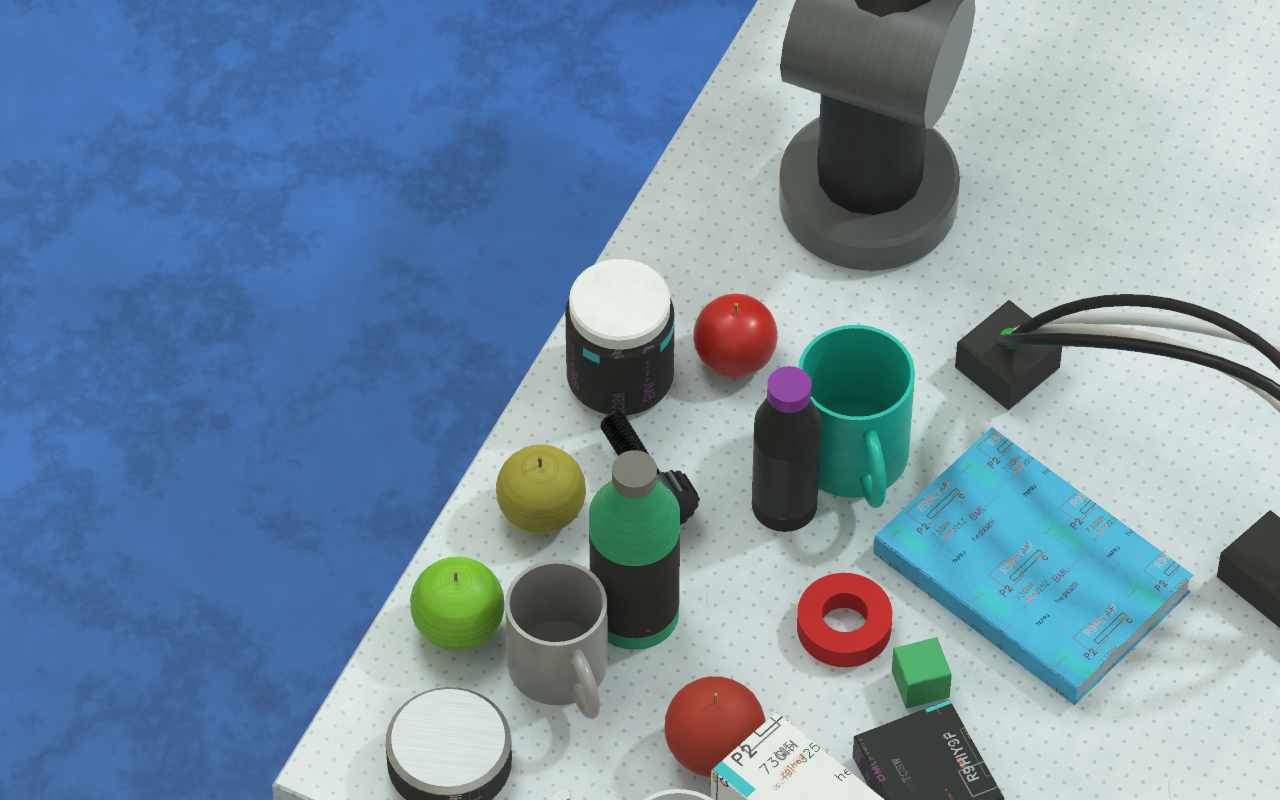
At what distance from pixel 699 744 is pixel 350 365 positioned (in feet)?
3.715

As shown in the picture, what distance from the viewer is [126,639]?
4319mm

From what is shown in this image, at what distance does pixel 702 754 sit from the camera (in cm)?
342.3

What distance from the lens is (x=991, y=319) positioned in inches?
143.41

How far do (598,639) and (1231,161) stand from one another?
65.5 cm

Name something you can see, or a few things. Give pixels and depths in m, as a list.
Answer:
- mug (861, 409): 3.635 m

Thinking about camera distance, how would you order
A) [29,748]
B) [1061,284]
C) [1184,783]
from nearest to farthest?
[1184,783] < [1061,284] < [29,748]

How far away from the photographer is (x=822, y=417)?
352.9 centimetres

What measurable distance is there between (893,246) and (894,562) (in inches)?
10.22

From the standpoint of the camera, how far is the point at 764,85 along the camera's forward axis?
12.499 feet

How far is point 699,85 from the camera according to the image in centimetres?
466.2

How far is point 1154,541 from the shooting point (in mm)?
3576

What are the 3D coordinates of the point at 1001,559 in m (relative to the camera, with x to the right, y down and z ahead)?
(0.251, 0.111, 3.540)

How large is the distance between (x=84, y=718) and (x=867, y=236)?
3.102 ft

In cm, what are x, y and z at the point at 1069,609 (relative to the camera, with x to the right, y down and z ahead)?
(29.7, 14.5, 351.7)

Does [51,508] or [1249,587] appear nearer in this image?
[1249,587]

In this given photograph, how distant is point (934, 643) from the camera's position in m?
3.490

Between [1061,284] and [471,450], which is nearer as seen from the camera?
[1061,284]
